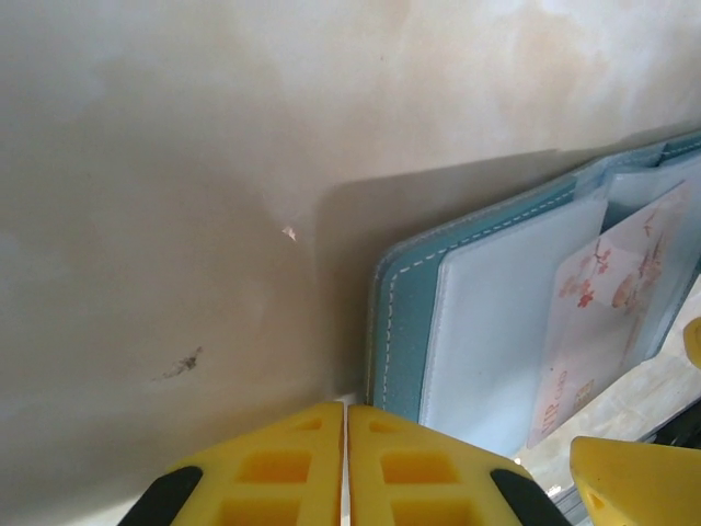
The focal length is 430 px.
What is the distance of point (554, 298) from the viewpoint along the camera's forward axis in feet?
0.41

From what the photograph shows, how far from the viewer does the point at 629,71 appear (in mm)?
100

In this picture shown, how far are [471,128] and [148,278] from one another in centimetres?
6.4

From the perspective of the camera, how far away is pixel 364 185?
0.08 m

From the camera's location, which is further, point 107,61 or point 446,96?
point 446,96

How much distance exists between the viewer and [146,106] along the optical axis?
0.176ft

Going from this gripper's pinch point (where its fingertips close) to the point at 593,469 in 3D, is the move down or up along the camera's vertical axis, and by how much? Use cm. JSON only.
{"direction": "down", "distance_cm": 3.7}

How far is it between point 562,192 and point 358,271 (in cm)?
5.6

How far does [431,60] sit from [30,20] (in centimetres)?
5.5

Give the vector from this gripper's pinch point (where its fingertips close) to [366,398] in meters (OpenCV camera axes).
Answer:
(0.005, -0.004, 0.006)

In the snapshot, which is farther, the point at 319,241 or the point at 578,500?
the point at 578,500

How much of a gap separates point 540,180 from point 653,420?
0.27 meters

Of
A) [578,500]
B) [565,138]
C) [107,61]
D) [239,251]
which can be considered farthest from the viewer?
[578,500]

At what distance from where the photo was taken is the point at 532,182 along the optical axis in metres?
0.10

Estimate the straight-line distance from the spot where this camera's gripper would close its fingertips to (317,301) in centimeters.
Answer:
3.0

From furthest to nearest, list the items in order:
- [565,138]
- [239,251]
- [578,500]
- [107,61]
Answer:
[578,500], [565,138], [239,251], [107,61]

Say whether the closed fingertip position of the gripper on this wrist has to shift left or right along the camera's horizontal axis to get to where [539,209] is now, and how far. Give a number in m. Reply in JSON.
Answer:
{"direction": "right", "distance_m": 0.046}

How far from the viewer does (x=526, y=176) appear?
0.322 ft

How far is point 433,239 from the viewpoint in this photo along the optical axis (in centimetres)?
8.4

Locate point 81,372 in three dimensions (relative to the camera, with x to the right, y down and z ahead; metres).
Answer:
(-0.040, 0.016, 0.065)

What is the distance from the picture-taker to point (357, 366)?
0.10 meters

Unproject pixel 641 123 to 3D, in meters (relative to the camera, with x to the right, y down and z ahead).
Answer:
(0.078, -0.038, 0.112)

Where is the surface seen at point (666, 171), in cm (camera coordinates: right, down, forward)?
(9.3, -2.7, 12.2)

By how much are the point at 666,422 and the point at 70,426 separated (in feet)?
1.25

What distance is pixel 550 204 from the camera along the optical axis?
0.342 ft

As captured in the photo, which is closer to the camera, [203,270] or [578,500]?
[203,270]
